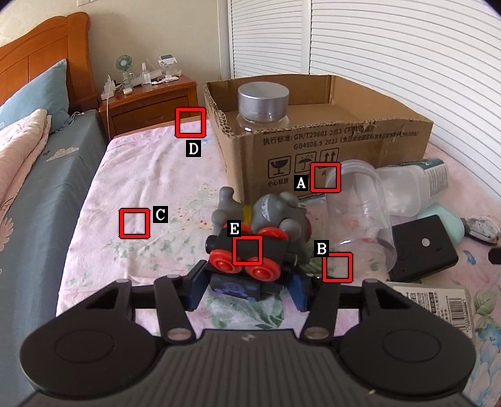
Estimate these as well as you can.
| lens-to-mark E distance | 12.3 cm |
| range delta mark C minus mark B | 4.2 cm |
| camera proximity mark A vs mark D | mark A |
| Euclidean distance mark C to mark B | 18.5 cm |
